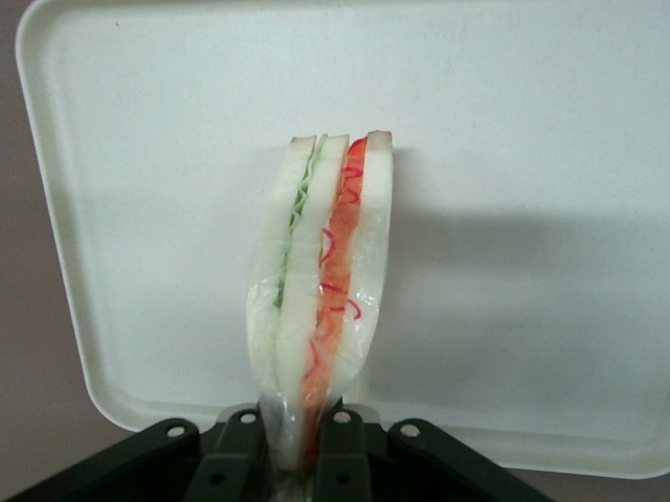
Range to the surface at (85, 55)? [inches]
Approximately 8.7 inches.
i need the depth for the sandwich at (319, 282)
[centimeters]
The sandwich at (319, 282) sits about 13.3 centimeters away.
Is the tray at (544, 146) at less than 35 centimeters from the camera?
yes
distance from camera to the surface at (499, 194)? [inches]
About 8.4 inches.
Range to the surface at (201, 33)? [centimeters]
20.9 centimeters or so.
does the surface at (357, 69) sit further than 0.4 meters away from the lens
no
